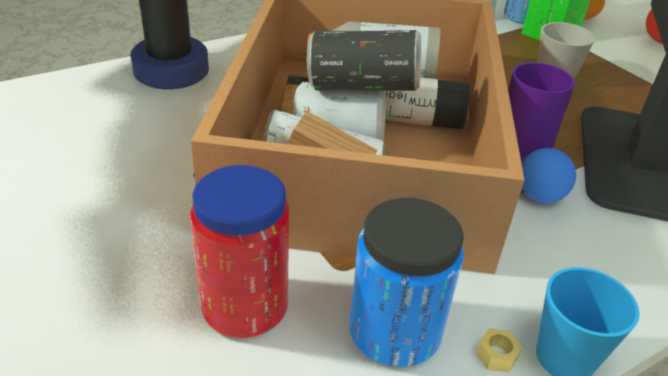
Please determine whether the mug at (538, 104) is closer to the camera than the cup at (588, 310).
no
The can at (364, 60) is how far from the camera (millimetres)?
approximately 678 millimetres
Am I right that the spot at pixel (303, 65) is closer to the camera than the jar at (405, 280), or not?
no
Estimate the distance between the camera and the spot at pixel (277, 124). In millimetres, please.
approximately 681 millimetres
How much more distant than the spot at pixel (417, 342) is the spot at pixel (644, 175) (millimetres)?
approximately 243 millimetres
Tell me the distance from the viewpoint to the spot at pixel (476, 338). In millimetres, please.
approximately 571 millimetres
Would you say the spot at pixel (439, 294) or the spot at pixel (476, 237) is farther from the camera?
the spot at pixel (476, 237)
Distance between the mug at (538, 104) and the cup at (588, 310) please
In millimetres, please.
approximately 255 millimetres
